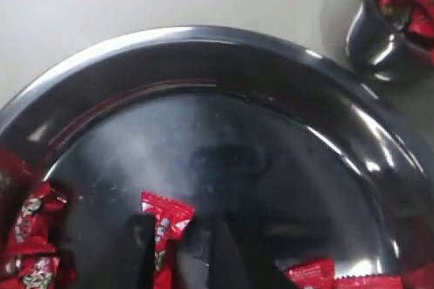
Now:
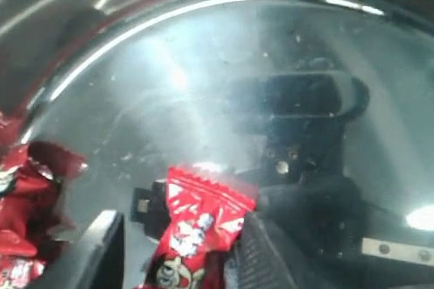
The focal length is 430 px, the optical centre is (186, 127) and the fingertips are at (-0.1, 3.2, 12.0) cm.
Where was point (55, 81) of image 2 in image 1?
[65, 143]
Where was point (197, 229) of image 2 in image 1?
[160, 227]
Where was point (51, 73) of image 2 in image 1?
[63, 138]
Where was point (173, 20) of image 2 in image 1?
[137, 106]
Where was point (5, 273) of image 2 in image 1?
[33, 266]
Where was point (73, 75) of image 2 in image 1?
[76, 139]
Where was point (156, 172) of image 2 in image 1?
[132, 196]
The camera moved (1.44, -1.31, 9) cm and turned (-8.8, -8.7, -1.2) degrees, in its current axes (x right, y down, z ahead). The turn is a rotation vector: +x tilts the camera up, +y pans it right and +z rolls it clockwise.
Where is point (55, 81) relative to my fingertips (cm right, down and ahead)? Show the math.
In image 1: (65, 143)
Lens distortion: small
Corrected for the turn = (65, 143) rotated by (8.8, 8.7, 1.2) degrees = (133, 75)
Disparity in x = 133 − 55 = 78 px
Pixels from centre = 133 − 186 = -53 px
Depth = (focal length × move right − pixels from centre × move ahead) / disparity = (430 × 1.44 − (-53) × 9) / 78 = (619.2 − (-477)) / 78 = 1096.2 / 78 = 14.1 cm
Right of the camera = (x − centre x) × depth / focal length = (55 − 186) × 14.1 / 430 = -4.3 cm
Down from the camera = (y − centre y) × depth / focal length = (81 − 127) × 14.1 / 430 = -1.5 cm
From the fingertips = (right, down, depth) − fingertips = (-4.3, -1.5, 14.1) − (-0.1, 3.2, 12.0) = (-4.2, -4.7, 2.1) cm
If I closed now, would that point be between the fingertips? no
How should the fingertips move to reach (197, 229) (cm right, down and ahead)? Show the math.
In image 1: (160, 227)
Lens distortion: small
Corrected for the turn = (160, 227) rotated by (8.8, 8.7, 1.2) degrees = (224, 159)
Disparity in y = 159 − 229 = -70 px
Pixels from centre = 159 − 127 = 32 px
Depth = (focal length × move down − pixels from centre × move ahead) / disparity = (430 × (-1.31) − 32 × 9) / (-70) = (-563.3 − 288) / (-70) = -851.3 / (-70) = 12.2 cm
Right of the camera = (x − centre x) × depth / focal length = (197 − 186) × 12.2 / 430 = 0.3 cm
Down from the camera = (y − centre y) × depth / focal length = (229 − 127) × 12.2 / 430 = 2.9 cm
From the fingertips = (right, down, depth) − fingertips = (0.3, 2.9, 12.2) − (-0.1, 3.2, 12.0) = (0.4, -0.3, 0.2) cm
If I closed now, would that point be between the fingertips? yes
